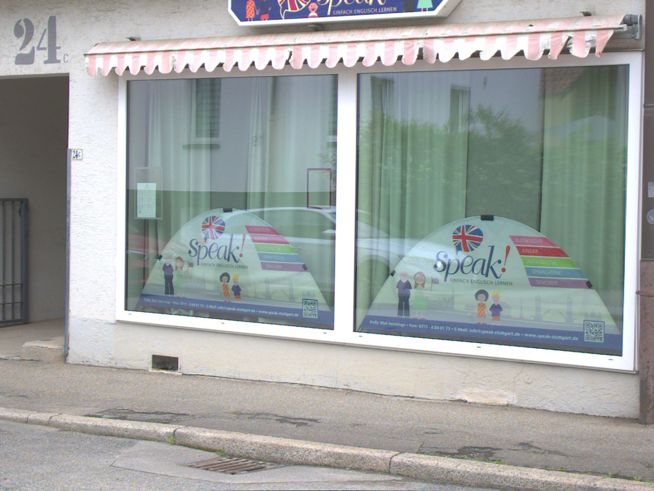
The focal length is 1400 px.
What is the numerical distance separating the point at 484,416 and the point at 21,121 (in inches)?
287

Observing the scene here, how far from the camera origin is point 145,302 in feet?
40.8

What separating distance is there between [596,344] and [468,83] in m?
2.15

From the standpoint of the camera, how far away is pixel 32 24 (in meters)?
12.8

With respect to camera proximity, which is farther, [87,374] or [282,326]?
[87,374]

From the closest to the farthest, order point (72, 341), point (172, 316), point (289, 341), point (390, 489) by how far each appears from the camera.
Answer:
1. point (390, 489)
2. point (289, 341)
3. point (172, 316)
4. point (72, 341)

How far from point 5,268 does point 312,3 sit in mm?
5969

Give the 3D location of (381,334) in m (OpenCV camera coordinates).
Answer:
(0.42, 0.68, 10.83)

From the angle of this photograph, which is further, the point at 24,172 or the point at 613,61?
the point at 24,172

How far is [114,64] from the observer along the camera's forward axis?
11897 millimetres

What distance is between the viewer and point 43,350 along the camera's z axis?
12999mm

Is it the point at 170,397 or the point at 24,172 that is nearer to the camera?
the point at 170,397

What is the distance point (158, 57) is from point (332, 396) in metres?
3.16

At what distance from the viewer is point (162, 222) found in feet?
39.8

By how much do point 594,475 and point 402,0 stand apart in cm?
389

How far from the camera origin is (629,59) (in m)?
9.56

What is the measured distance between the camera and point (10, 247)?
1530 centimetres

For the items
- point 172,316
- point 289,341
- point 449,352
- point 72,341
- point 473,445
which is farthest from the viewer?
point 72,341

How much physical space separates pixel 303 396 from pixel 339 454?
2.17m

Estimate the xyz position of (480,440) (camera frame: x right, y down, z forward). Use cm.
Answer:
(103, 130, 941)

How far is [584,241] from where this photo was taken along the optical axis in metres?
9.98

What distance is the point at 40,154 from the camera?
615 inches

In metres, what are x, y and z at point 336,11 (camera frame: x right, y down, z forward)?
(0.07, -1.77, 10.68)
